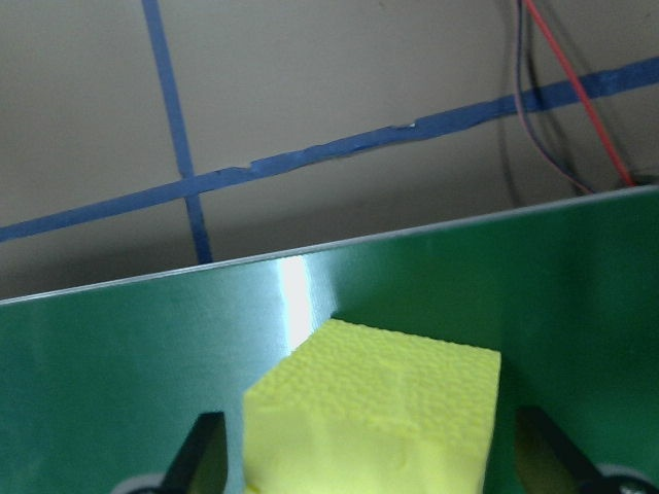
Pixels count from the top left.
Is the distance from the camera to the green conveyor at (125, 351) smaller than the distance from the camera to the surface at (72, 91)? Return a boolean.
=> true
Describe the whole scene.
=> The camera looks down at a glossy green surface with a bright streak of reflected light on it, where a yellowish block rests near the bottom edge of the view. Behind the surface is a grey-beige area crossed by blue lines. A red wire and a darker one run through the upper right.
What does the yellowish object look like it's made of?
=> Possibly foam or sponge
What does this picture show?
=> A yellow-green block sits on a smooth dark green surface between two dark gripper tips, with a pale floor marked with blue lines beyond it.
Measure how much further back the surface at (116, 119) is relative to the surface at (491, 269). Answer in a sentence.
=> The additional distance from the camera to the surface at (116, 119), beyond the surface at (491, 269), is 115 millimeters.
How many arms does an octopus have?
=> An octopus has eight arms.
